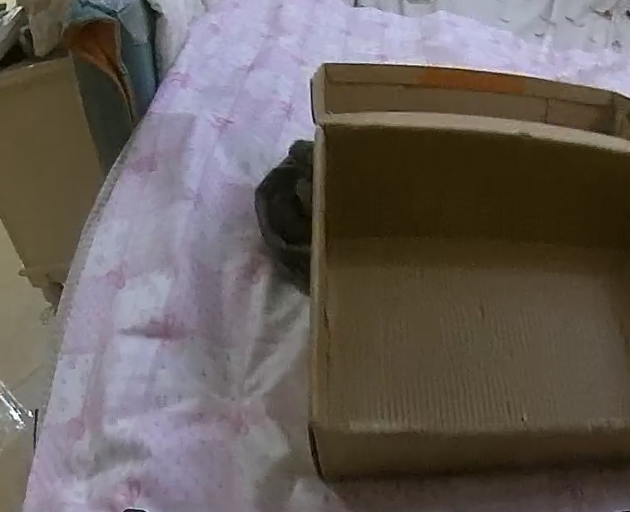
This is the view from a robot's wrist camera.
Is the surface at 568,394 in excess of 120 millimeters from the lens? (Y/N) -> Y
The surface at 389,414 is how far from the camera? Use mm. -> approximately 293 millimeters
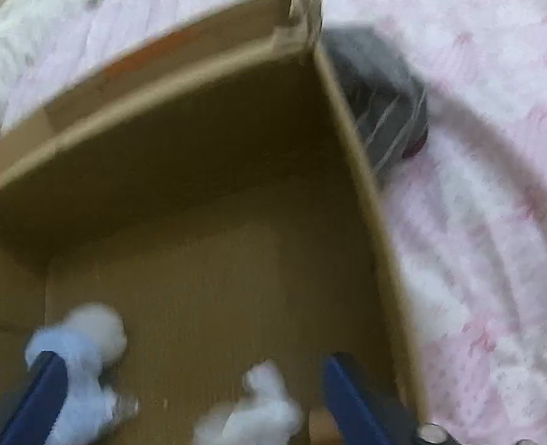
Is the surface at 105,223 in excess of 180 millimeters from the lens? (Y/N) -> Y
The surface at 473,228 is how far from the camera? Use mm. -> approximately 227 millimeters
